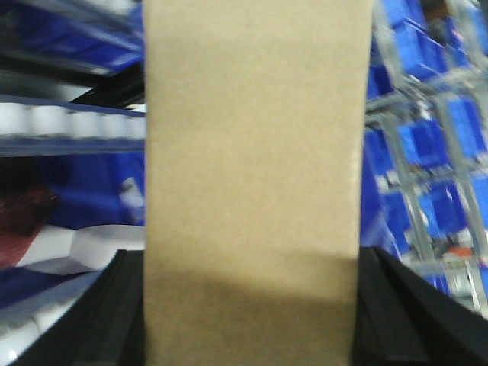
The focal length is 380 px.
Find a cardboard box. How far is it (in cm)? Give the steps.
Pixel: (252, 152)
Opposite edges: (146, 183), (360, 183)
Apparent span = 360 - 146 = 214 px
Physical span ~ 5.5 cm
Depth = focal length * physical span / apparent span = 380 * 5.5 / 214 = 9.8 cm
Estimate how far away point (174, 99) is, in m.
0.097
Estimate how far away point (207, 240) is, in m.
0.097
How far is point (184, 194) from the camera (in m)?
0.098
